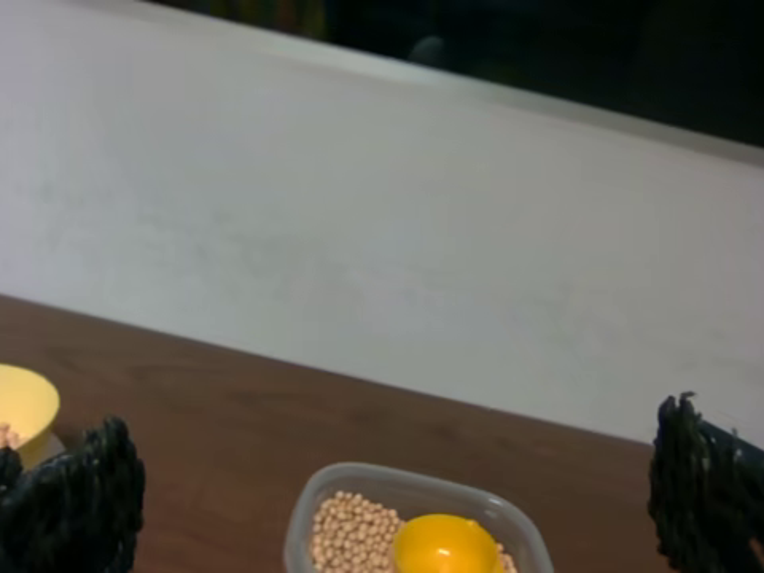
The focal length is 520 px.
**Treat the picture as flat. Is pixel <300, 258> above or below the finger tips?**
above

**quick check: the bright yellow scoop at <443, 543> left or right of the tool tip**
right

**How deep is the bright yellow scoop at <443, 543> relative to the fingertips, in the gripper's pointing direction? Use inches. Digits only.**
6.0

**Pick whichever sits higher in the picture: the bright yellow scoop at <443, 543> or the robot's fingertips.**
the robot's fingertips

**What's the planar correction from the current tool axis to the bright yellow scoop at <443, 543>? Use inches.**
1.4 right, 8.2 down

